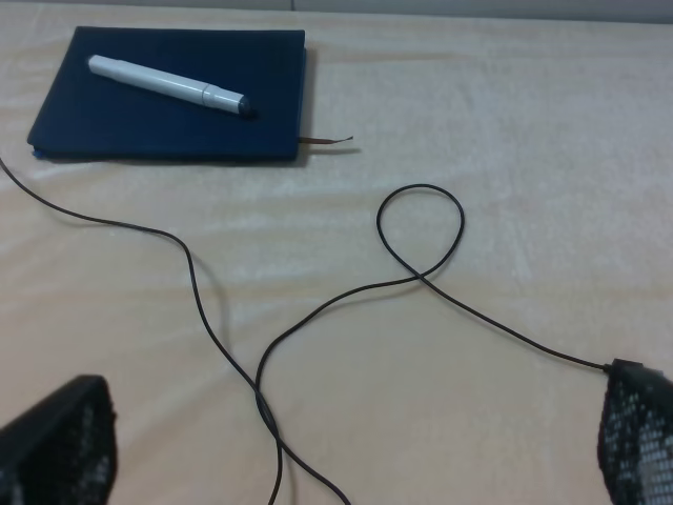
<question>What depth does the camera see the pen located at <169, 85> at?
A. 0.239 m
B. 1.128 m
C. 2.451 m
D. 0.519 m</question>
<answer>D.</answer>
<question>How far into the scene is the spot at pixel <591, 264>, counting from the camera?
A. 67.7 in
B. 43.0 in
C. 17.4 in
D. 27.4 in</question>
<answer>C.</answer>
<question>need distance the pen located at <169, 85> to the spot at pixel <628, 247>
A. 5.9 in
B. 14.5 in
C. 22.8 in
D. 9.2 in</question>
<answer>B.</answer>
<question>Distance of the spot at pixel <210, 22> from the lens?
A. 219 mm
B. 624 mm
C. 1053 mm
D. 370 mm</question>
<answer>B.</answer>
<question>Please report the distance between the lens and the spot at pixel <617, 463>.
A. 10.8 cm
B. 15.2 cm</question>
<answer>A.</answer>
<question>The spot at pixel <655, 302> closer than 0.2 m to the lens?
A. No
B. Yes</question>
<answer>A.</answer>
